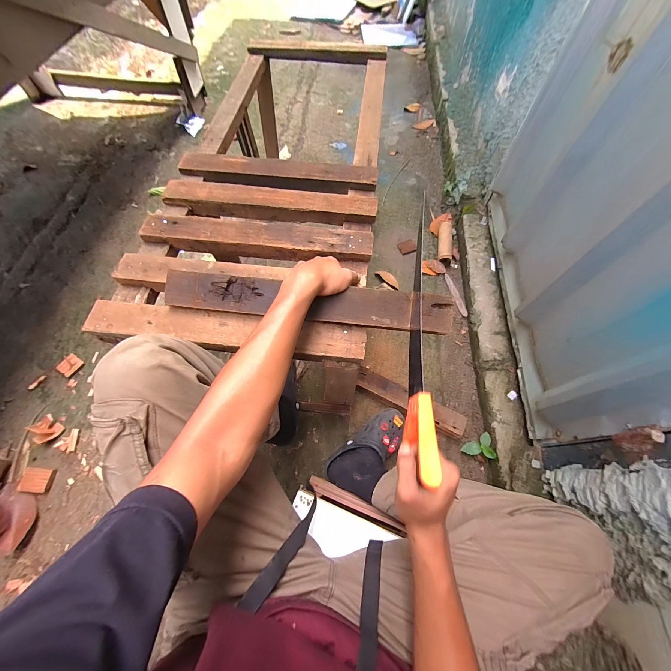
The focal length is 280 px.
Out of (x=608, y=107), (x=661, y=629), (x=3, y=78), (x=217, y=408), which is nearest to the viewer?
(x=217, y=408)

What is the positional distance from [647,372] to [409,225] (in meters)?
0.879

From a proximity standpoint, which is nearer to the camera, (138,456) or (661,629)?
(138,456)

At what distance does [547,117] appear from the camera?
2.432 feet

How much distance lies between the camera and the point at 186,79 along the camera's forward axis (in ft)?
4.466

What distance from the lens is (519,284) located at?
817 mm

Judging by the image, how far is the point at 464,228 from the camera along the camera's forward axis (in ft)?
3.526

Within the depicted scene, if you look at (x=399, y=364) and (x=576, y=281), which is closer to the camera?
(x=576, y=281)

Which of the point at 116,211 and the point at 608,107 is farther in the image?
the point at 116,211

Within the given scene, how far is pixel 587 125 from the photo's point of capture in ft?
1.922

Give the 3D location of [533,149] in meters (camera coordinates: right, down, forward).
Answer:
(0.559, -0.527, 0.803)

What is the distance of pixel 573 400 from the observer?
59.2 centimetres

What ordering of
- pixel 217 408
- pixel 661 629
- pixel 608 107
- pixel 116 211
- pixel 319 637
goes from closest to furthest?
pixel 217 408, pixel 319 637, pixel 661 629, pixel 608 107, pixel 116 211

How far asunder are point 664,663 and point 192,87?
90.21 inches

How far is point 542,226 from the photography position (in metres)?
0.729

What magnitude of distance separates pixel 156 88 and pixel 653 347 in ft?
7.793

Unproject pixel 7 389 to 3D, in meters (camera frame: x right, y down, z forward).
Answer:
(-0.968, 0.159, 0.839)

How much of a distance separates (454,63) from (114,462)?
2.160 metres

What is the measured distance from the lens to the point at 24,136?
142.1 cm

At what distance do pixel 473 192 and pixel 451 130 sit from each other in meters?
0.438

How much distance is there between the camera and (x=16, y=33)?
0.678 m

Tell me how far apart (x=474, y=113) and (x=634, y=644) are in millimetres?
1669

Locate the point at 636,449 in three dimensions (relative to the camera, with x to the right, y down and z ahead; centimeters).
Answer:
(49.6, 18.7, 46.8)
